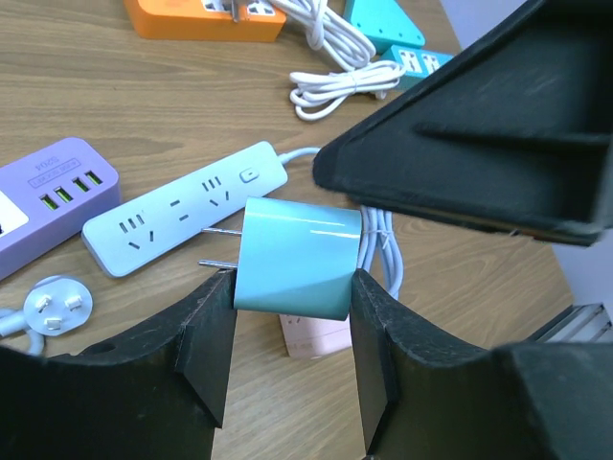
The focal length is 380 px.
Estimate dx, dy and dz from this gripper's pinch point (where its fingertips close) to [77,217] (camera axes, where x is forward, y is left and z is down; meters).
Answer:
(0.098, 0.149, -0.028)

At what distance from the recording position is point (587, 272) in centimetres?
61.9

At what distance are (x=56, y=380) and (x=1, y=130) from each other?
0.30m

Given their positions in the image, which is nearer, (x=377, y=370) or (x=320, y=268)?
(x=377, y=370)

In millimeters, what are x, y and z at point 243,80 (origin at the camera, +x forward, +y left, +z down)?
(395, 69, -164)

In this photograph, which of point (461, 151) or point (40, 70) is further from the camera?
point (40, 70)

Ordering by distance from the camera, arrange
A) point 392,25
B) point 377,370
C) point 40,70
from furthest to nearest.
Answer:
point 392,25 > point 40,70 > point 377,370

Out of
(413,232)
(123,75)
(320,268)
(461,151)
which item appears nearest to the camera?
(461,151)

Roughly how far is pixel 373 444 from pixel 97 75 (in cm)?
34.9

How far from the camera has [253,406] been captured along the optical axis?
0.969ft

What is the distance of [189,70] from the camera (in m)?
0.36

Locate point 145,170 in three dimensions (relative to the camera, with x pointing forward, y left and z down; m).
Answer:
(0.310, 0.136, -0.054)

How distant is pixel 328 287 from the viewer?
133mm

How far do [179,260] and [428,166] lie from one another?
0.24m

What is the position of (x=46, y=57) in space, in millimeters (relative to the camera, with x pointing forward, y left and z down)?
(297, 210, -143)

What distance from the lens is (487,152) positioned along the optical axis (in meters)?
0.11

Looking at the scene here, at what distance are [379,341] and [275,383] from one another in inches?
9.96

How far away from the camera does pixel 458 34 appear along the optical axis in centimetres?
70.5

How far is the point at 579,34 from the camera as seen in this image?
0.325 ft

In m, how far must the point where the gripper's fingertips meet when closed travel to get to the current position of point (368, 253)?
0.24

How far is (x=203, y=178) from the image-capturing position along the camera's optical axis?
0.30 meters

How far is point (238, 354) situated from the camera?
30.3 centimetres

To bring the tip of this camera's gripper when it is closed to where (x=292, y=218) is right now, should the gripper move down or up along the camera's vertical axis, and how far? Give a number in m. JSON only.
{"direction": "up", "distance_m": 0.022}

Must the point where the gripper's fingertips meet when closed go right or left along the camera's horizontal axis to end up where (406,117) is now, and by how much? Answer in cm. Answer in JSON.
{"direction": "right", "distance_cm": 3.5}

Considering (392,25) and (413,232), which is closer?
(413,232)

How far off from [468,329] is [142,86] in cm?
44.1

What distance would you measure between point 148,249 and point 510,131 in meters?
0.24
